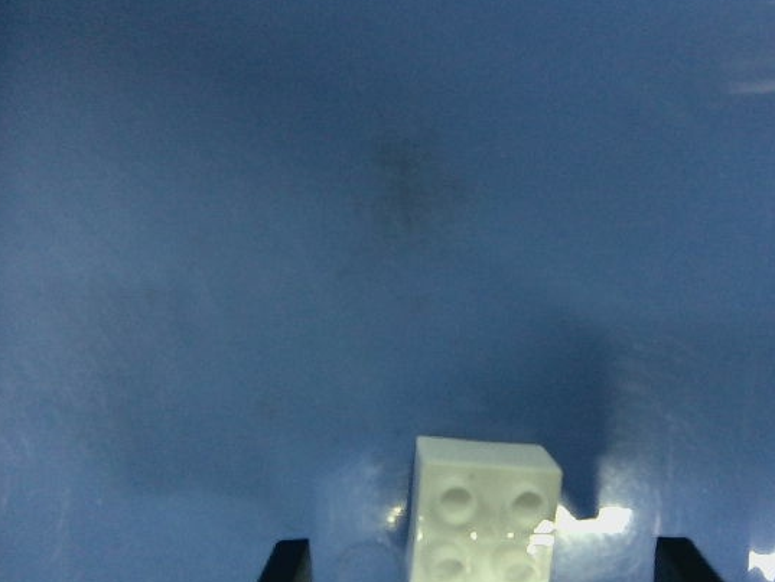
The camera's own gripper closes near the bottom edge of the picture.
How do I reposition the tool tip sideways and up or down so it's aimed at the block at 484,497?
0.0in to the left / 0.6in up.

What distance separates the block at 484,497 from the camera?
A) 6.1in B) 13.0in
A

